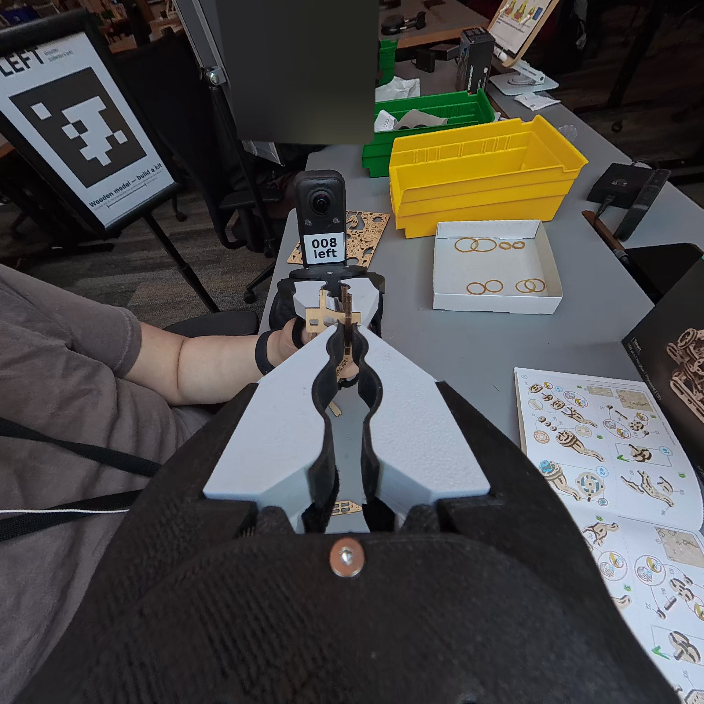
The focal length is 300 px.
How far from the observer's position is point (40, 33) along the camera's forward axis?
486 mm

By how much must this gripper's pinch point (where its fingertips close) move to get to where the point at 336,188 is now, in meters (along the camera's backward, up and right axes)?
(-0.101, 0.128, -0.012)

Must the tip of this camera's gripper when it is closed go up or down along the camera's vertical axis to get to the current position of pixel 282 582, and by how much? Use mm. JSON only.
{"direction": "down", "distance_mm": 50}

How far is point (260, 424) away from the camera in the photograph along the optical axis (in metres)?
0.08

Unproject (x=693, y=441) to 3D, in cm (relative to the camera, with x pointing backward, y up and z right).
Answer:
(-29.1, -8.8, 33.6)

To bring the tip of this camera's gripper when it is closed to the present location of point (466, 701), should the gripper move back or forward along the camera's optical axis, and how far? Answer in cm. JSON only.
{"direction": "back", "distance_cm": 11.6}

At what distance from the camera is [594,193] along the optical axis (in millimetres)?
546

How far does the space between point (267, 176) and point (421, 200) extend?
0.82 meters

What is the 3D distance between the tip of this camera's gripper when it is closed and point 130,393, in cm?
30.8

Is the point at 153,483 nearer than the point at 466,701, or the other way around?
the point at 466,701

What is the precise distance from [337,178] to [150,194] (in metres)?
0.69

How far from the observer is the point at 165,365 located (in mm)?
379

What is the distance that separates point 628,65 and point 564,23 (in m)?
1.28

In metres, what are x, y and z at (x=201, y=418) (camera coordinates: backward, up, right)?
(-0.428, -0.096, -0.219)

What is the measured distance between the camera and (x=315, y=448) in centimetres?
7.4

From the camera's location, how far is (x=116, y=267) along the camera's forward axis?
6.567ft

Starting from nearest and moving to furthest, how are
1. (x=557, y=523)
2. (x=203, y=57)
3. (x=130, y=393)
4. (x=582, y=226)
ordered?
(x=557, y=523) < (x=130, y=393) < (x=582, y=226) < (x=203, y=57)

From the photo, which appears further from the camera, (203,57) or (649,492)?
(203,57)

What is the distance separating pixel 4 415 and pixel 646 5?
328.4 cm

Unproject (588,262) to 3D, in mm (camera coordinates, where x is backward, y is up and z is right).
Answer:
(-471, 143, 377)

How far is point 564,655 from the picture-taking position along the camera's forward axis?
4.0 centimetres

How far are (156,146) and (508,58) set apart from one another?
1.01 metres

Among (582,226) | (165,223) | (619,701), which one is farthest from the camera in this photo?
(165,223)

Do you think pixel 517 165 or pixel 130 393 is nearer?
pixel 130 393

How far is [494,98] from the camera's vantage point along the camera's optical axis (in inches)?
37.22

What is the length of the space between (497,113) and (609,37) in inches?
175.90

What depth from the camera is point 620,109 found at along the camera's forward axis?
2.28m
